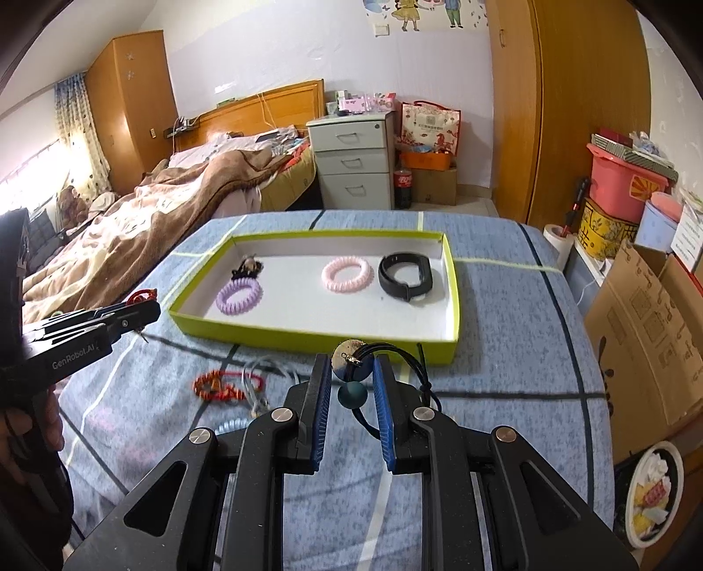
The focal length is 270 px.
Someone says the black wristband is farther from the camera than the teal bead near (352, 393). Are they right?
yes

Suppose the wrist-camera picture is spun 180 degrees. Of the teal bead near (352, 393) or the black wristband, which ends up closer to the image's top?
the teal bead

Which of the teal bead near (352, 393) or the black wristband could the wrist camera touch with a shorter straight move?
the teal bead

